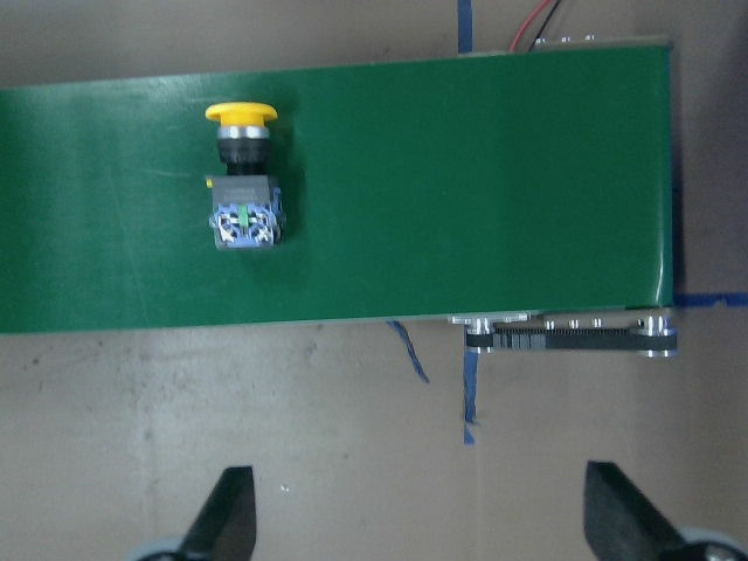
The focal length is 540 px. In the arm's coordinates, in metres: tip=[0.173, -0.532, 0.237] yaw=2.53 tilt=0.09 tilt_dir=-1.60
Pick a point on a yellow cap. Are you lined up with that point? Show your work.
Yellow cap: pixel (237, 113)
Where the gripper would land: (410, 352)
Error right in the picture ~ -0.095 m
Error up in the picture ~ 0.152 m
Picture right, in the arm's axes = (cos(yaw), sin(yaw)) = (cos(2.53), sin(2.53)) = (-0.819, 0.574)
Picture up, in the arm's axes = (-sin(yaw), cos(yaw)) = (-0.574, -0.819)
Move = error right * picture right + error up * picture up = -0.095 * (-0.819, 0.574) + 0.152 * (-0.574, -0.819) = (-0.009, -0.179) m
Target = tip + move = (0.173, -0.532) + (-0.009, -0.179) = (0.164, -0.711) m
Length of the move = sqrt((-0.009)**2 + (-0.179)**2) = 0.179 m
Lined up (within 0.02 m)? 0.179 >= 0.02, so no
